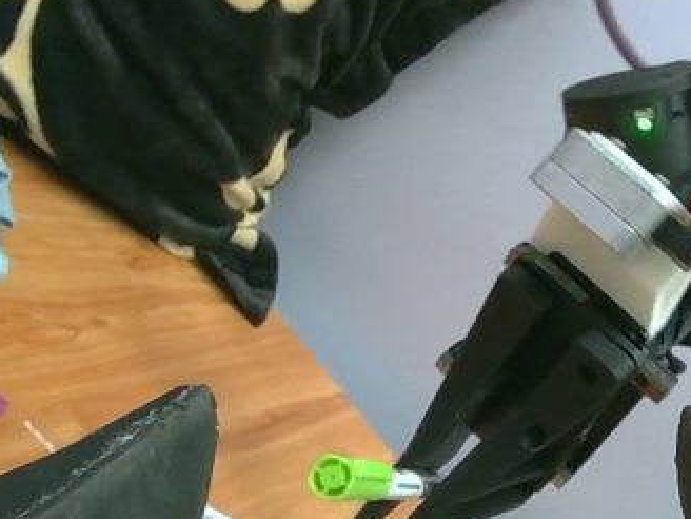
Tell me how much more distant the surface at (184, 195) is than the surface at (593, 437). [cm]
Approximately 39.0 cm.

